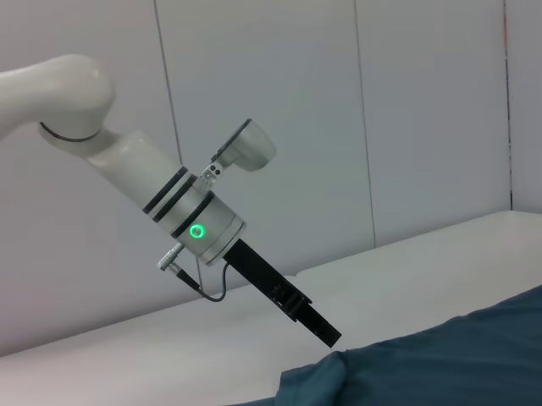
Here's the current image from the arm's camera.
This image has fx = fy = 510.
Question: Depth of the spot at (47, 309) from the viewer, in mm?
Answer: 819 millimeters

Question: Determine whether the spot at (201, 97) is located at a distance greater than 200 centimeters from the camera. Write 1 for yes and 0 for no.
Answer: 0

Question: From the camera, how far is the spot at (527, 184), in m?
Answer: 1.212 meters

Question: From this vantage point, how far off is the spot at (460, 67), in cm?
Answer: 110.5 centimeters

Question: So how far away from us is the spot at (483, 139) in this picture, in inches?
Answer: 46.5 inches

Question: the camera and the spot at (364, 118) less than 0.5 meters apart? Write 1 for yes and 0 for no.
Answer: 0

